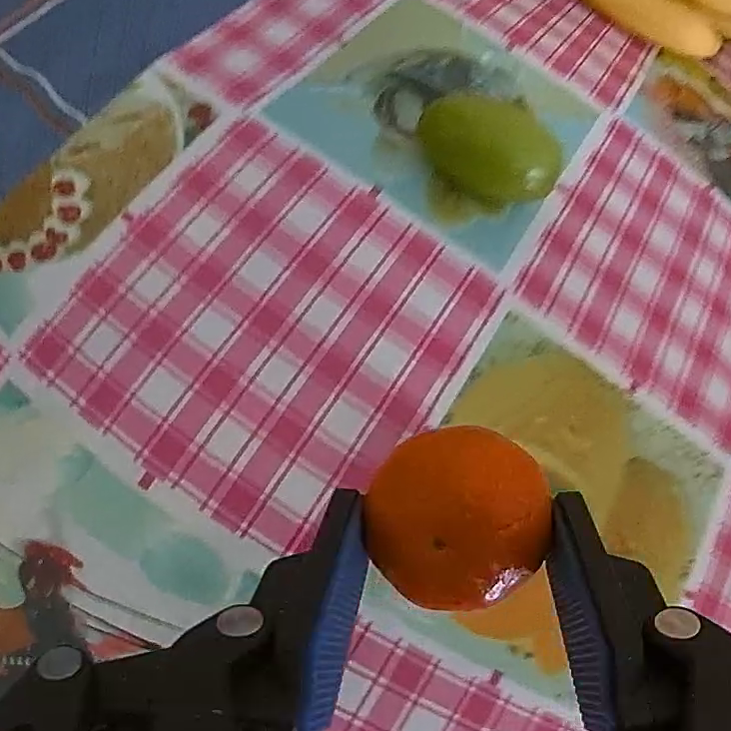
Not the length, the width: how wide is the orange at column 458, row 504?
3.3 centimeters
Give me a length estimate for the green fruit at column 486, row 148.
5.6 centimeters
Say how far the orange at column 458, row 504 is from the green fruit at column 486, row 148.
15.2 centimeters
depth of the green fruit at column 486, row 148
21.7 centimeters
